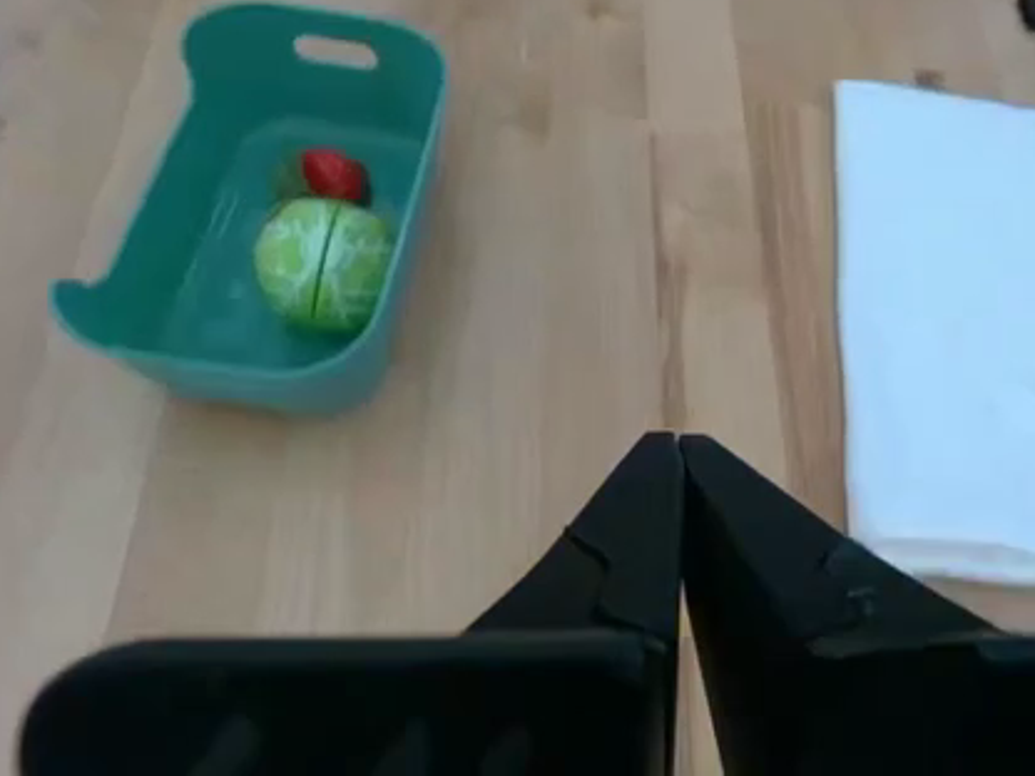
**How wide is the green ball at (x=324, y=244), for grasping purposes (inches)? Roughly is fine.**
2

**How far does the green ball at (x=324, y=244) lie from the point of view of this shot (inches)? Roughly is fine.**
11

